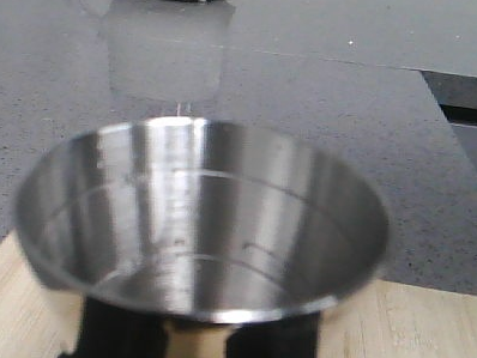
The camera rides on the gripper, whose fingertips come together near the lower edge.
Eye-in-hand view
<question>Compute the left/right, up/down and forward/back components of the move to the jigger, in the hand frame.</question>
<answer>right by 0.3cm; up by 2.9cm; back by 1.0cm</answer>
